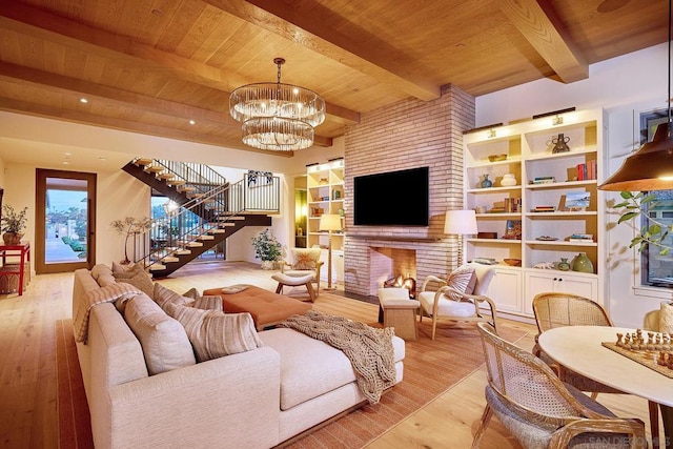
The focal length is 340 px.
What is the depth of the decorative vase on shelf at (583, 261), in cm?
418.0
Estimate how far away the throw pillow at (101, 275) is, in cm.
368.4
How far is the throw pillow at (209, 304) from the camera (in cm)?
274.6
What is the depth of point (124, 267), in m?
4.117
